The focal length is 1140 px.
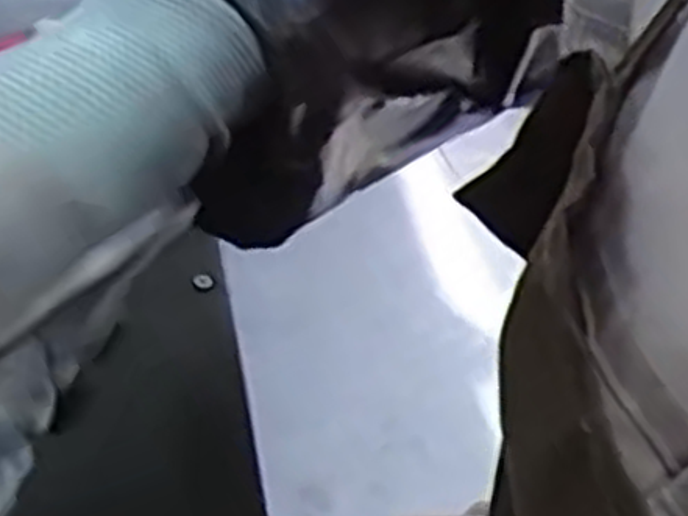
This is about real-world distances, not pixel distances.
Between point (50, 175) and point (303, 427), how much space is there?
1.015 meters

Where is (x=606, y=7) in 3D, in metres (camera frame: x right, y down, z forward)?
(0.062, -0.059, 0.271)

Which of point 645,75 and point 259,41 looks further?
point 259,41

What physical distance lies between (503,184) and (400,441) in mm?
1113

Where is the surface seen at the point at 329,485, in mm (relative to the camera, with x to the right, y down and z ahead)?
(-16, 249, 1266)

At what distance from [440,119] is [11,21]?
24.1 centimetres

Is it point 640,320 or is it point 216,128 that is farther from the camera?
point 216,128

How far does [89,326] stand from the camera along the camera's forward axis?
254mm

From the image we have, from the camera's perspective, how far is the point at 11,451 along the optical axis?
0.248 m

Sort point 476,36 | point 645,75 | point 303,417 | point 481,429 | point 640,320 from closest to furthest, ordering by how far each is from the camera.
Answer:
point 640,320 → point 645,75 → point 476,36 → point 303,417 → point 481,429

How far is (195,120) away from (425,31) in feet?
0.358

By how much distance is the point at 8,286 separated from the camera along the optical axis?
0.243 m

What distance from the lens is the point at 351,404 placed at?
1283mm

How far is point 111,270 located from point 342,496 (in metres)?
1.051

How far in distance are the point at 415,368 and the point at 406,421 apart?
0.202 ft

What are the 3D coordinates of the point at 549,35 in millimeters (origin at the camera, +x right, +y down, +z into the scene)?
(68, -74, 378)

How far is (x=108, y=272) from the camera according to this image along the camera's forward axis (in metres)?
0.249

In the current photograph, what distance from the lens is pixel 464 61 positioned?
38.1cm

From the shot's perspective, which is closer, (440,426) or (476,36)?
(476,36)

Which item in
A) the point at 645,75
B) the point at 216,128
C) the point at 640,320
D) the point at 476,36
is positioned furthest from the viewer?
the point at 476,36

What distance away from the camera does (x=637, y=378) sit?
0.187 metres

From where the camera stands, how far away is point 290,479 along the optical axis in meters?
1.233

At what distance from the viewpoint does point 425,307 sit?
1.345 meters
